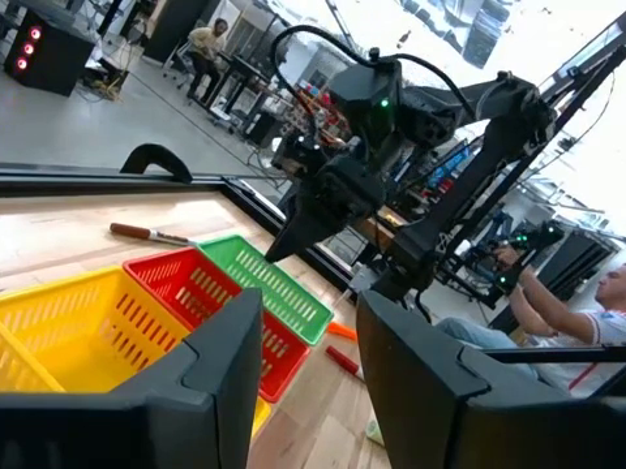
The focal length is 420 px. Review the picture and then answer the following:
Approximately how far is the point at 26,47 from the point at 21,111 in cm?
57.6

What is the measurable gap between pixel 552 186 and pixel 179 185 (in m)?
3.988

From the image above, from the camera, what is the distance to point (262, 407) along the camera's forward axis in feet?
0.905

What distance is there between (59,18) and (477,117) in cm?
345.9

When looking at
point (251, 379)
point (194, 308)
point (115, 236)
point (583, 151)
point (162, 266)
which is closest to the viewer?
point (251, 379)

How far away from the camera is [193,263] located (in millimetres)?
401

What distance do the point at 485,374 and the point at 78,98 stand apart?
13.301ft

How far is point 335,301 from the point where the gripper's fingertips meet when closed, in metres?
0.605

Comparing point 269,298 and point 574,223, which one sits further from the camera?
point 574,223

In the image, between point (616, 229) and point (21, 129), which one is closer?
point (21, 129)

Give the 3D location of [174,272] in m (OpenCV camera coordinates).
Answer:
(-0.130, 0.036, 0.384)

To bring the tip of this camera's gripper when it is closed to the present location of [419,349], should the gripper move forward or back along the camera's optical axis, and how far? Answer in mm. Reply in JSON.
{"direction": "back", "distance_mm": 34}

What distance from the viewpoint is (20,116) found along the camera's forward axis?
248.3cm

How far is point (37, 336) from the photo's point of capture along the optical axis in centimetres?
24.7

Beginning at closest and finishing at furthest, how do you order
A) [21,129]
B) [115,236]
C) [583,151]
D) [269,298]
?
[115,236] < [269,298] < [21,129] < [583,151]

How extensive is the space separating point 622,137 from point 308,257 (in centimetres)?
400.1

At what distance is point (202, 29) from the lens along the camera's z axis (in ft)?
13.805

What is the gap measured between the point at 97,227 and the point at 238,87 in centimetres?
431.8

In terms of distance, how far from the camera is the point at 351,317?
69.2 centimetres

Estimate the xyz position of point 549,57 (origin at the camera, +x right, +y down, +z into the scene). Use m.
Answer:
(2.067, -1.551, 3.866)

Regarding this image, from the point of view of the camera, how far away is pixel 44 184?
16.01 inches

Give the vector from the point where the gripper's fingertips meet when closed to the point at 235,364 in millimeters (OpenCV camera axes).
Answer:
(-14, 1, -43)

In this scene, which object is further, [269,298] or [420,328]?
[269,298]

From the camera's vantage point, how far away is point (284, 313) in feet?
1.636

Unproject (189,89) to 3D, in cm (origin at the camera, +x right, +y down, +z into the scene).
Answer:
(-135.9, -159.7, 455.1)

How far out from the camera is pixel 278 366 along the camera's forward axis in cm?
38.5

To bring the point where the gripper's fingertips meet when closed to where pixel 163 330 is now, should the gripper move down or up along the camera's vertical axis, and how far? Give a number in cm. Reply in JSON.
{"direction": "down", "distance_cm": 4.8}
